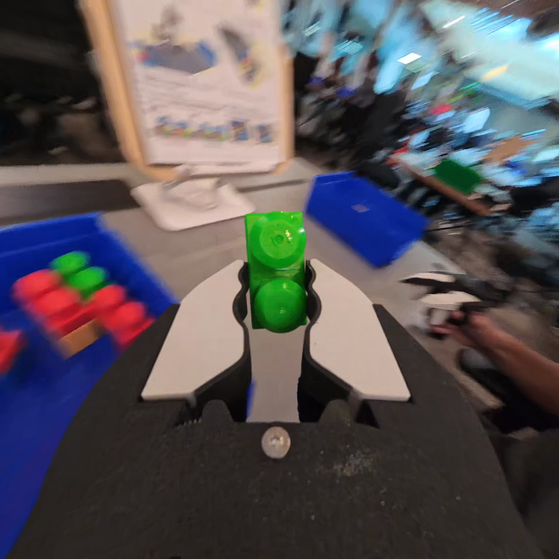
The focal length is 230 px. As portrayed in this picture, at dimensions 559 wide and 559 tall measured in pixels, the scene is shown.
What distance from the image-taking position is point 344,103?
3.51 meters

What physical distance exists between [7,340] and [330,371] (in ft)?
0.95

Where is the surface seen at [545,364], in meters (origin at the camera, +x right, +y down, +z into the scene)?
(0.495, 0.157, 0.437)

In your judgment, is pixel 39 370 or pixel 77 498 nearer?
pixel 77 498

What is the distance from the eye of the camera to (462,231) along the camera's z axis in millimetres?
3310

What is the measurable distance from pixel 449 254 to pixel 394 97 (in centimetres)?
171.1

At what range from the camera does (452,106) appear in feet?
14.95

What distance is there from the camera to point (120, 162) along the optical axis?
6.062 ft

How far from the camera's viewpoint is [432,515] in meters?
0.04

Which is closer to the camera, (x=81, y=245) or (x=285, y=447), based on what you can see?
(x=285, y=447)

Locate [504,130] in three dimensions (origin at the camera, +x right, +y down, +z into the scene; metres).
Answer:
(4.263, -2.826, 4.451)

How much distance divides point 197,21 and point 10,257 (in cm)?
40.1

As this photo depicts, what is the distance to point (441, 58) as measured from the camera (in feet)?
14.88

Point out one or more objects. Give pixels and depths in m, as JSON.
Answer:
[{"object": "grey table", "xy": [187, 251], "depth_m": 0.435}, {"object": "blue bin", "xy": [127, 260], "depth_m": 0.266}, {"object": "white stand", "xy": [193, 205], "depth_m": 0.522}, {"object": "instruction board", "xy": [205, 90], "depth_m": 0.371}, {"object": "green two-stud block", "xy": [276, 239], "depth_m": 0.105}]

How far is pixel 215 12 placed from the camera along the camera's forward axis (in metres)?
0.36

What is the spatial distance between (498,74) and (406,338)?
281.99 inches

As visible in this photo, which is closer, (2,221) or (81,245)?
(81,245)

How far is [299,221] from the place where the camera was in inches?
4.47
